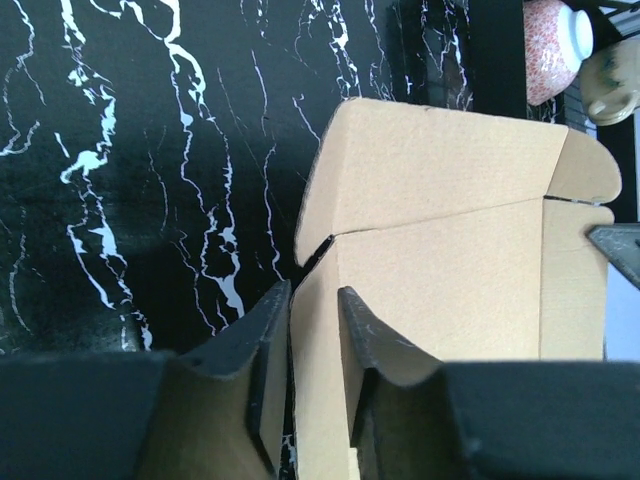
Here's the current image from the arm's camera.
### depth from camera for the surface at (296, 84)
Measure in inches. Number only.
10.5

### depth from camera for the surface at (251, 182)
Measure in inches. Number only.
9.5

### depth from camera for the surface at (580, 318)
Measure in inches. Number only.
13.5

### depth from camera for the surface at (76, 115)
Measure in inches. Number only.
7.2

